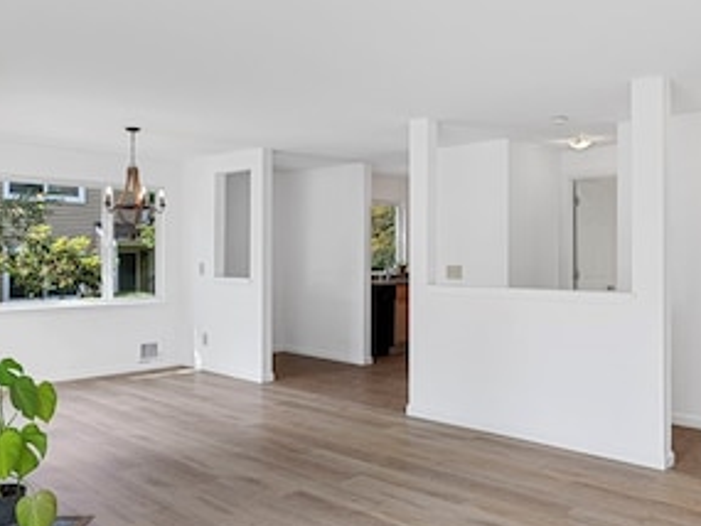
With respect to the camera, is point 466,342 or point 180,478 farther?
point 466,342

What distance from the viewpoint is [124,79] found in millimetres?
4218

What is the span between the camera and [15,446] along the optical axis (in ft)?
9.44

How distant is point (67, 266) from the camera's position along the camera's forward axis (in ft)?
23.1

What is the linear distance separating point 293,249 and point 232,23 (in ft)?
19.4

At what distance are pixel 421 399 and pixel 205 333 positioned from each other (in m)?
3.10

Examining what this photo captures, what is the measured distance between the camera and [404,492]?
12.4ft

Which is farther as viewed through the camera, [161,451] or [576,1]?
[161,451]

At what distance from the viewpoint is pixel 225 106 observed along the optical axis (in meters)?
4.97

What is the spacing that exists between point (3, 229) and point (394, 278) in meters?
4.85

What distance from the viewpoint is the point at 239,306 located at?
7.27 meters

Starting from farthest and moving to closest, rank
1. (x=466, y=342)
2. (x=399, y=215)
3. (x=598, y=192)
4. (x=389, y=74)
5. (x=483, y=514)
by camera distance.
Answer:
1. (x=399, y=215)
2. (x=598, y=192)
3. (x=466, y=342)
4. (x=389, y=74)
5. (x=483, y=514)

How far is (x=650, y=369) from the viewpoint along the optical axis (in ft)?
13.8

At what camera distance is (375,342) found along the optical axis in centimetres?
874

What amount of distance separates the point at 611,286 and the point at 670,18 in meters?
4.75

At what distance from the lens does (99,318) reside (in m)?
7.13

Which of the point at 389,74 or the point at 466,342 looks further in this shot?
the point at 466,342

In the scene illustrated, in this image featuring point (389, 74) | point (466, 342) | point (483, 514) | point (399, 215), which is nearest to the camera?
point (483, 514)

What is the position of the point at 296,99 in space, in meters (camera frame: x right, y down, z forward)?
(-0.39, -1.16, 4.74)

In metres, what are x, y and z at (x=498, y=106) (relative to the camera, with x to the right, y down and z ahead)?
(1.12, -1.19, 5.09)

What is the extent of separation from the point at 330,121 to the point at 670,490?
3.63 metres

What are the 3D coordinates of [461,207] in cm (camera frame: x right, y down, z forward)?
(120, -60, 727)

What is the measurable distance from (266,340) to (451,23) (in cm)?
450
